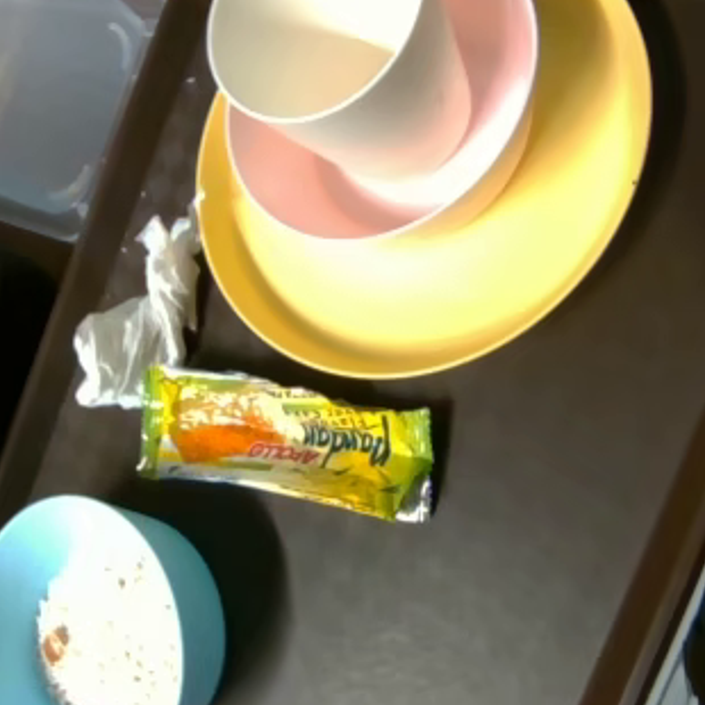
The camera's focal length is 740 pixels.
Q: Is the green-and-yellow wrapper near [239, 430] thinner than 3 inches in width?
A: Yes.
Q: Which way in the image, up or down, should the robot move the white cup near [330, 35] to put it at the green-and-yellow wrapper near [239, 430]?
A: down
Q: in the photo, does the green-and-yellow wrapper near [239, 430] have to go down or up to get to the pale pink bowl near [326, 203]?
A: up
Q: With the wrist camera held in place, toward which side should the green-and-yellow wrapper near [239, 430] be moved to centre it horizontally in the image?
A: right
